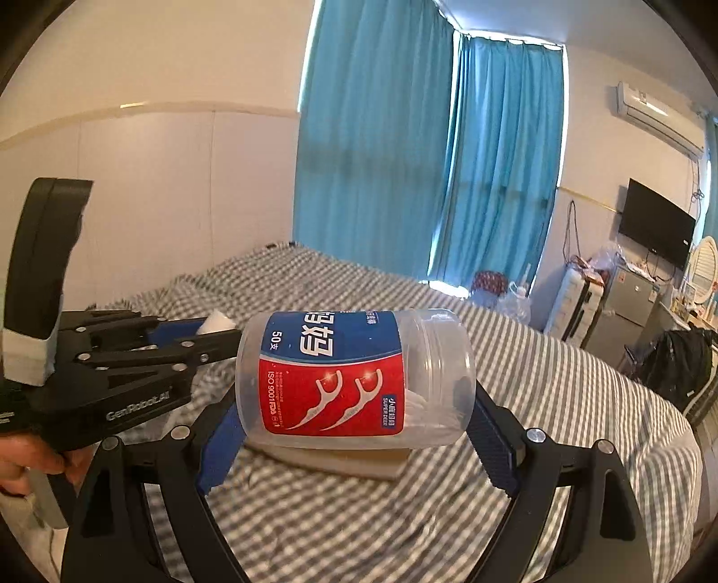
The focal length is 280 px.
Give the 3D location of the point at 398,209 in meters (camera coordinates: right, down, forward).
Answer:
(0.232, -0.537, 1.554)

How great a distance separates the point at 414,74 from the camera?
1.165 m

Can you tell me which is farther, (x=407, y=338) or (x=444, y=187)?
(x=444, y=187)

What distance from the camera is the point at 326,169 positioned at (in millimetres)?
1020

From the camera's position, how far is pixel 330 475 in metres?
0.291

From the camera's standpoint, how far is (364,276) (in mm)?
757

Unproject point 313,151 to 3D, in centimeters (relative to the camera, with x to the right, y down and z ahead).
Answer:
(-17.0, -56.2, 92.2)

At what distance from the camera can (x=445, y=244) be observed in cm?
218.1

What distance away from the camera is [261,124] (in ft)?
2.147

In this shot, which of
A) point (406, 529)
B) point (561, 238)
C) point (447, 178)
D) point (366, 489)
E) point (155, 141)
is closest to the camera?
point (406, 529)

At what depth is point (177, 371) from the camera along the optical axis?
0.087 metres

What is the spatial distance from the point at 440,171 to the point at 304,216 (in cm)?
132.8

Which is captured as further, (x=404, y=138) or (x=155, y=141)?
(x=404, y=138)

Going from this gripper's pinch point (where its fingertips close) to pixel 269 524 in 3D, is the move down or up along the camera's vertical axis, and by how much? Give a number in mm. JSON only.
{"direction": "down", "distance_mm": 203}

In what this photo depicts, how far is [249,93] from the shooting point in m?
0.574

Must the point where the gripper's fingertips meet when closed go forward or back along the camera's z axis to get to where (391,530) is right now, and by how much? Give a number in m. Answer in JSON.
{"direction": "forward", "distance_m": 0.098}

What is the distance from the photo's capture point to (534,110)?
1372 mm

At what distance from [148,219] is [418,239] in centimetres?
173.5

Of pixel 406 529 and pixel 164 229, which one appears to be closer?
pixel 406 529

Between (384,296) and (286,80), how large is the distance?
2.424ft

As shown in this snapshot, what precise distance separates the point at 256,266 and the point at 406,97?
1240 mm

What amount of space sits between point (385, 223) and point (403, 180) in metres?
0.293

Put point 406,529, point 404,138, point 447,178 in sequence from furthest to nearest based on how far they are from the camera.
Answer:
point 447,178
point 404,138
point 406,529

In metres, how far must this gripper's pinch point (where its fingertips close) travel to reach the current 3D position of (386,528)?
0.240

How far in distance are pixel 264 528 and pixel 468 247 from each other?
7.358 feet

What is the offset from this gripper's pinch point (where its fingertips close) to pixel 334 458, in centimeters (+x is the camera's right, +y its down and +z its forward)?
(-2.7, 13.1, 13.2)

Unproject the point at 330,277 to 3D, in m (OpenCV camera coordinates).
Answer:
(-0.074, -0.062, 0.735)
